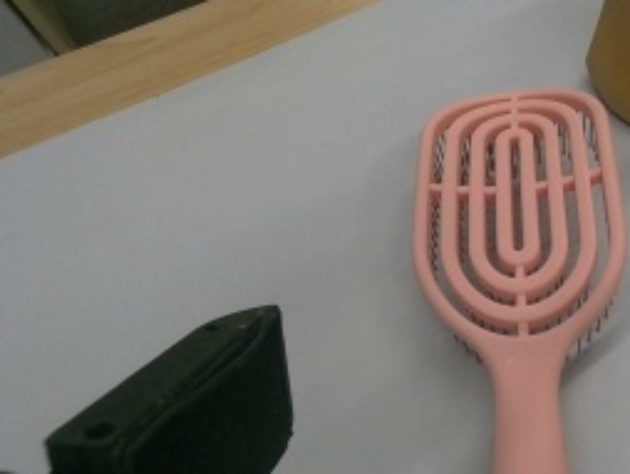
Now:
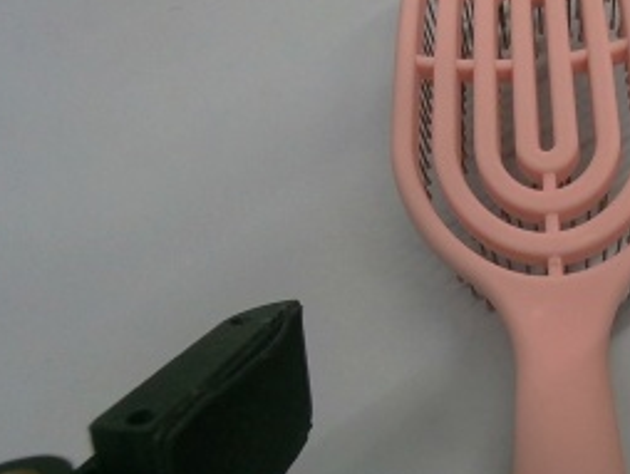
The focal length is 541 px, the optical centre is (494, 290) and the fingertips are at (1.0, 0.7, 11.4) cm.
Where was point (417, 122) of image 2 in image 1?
[429, 229]
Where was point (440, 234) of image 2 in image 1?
[443, 306]
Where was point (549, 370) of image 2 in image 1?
[517, 405]
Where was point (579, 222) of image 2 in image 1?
[541, 298]
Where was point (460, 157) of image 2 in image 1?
[458, 253]
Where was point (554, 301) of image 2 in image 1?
[522, 354]
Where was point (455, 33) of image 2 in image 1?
[456, 169]
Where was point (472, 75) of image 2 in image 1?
[467, 197]
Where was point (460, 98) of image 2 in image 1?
[459, 212]
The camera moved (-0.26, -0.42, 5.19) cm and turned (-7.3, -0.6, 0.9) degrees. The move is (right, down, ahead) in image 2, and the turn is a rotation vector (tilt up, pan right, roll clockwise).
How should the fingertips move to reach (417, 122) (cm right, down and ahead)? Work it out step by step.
Match in image 1: (429, 229)
Lens distortion: small
Without the rotation = (429, 229) rotated by (7.3, 0.6, -0.9) degrees = (432, 159)
Parallax in y = 159 - 122 = 37 px
Pixels from centre = 159 - 290 = -131 px
Depth = (focal length * move down - pixels from centre * move ahead) / parallax = (541 * (-0.42) - (-131) * 5.19) / 37 = (-227.22 - (-679.89)) / 37 = 452.67 / 37 = 12.2 cm
Right of the camera = (x - centre x) * depth / focal length = (417 - 494) * 12.2 / 541 = -1.7 cm
Down from the camera = (y - centre y) * depth / focal length = (122 - 290) * 12.2 / 541 = -3.8 cm
Offset = (right, down, depth) - fingertips = (-1.7, -3.8, 12.2) - (1.0, 0.7, 11.4) = (-2.7, -4.5, 0.8) cm
Between the fingers? no
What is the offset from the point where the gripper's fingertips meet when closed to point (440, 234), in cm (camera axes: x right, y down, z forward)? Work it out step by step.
Match in image 1: (443, 306)
Lens distortion: small
Without the rotation = (443, 306) rotated by (7.3, 0.6, -0.9) degrees = (448, 238)
Parallax in x = 448 - 440 = 8 px, too small to triangulate
Depth ≈ 12.0 cm
Right of the camera = (x - centre x) * depth / focal length = (440 - 494) * 12.0 / 541 = -1.2 cm
Down from the camera = (y - centre y) * depth / focal length = (234 - 290) * 12.0 / 541 = -1.2 cm
Offset = (right, down, depth) - fingertips = (-1.2, -1.2, 12.0) - (1.0, 0.7, 11.4) = (-2.2, -1.9, 0.6) cm
Between the fingers? maybe
